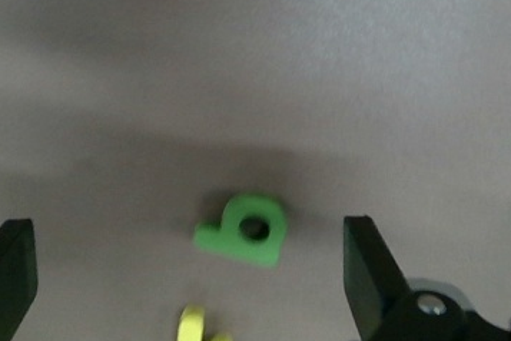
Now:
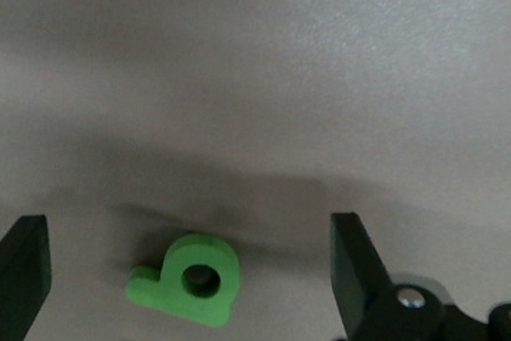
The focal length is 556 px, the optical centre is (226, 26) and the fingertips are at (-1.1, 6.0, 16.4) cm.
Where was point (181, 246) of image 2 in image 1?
[236, 201]
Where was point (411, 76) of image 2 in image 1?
[417, 59]
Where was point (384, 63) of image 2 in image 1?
[393, 50]
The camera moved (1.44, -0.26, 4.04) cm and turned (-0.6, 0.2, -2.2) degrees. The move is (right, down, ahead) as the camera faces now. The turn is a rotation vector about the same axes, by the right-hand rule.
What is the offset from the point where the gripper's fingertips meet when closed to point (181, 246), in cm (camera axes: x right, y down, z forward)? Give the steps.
In image 1: (236, 201)
Lens distortion: small
Corrected for the turn = (236, 201) rotated by (0.6, -0.2, 2.2) degrees = (227, 195)
Parallax in y = 195 - 246 = -51 px
Pixels from centre = 195 - 26 = 169 px
Depth = (focal length * move down - pixels from centre * move ahead) / parallax = (556 * (-0.26) - 169 * 4.04) / (-51) = (-144.56 - 682.76) / (-51) = -827.32 / (-51) = 16.2 cm
Right of the camera = (x - centre x) * depth / focal length = (181 - 226) * 16.2 / 556 = -1.3 cm
Down from the camera = (y - centre y) * depth / focal length = (246 - 26) * 16.2 / 556 = 6.4 cm
From the fingertips = (right, down, depth) - fingertips = (-1.3, 6.4, 16.2) - (-1.1, 6.0, 16.4) = (-0.2, 0.4, -0.2) cm
Between the fingers? yes
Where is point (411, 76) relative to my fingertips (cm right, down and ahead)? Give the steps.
In image 1: (417, 59)
Lens distortion: small, but there's too little parallax to triangulate reliably
Depth by eye ~ 16.6 cm
Right of the camera = (x - centre x) * depth / focal length = (411 - 226) * 16.6 / 556 = 5.5 cm
Down from the camera = (y - centre y) * depth / focal length = (76 - 26) * 16.6 / 556 = 1.5 cm
From the fingertips = (right, down, depth) - fingertips = (5.5, 1.5, 16.6) - (-1.1, 6.0, 16.4) = (6.6, -4.5, 0.2) cm
Between the fingers? no
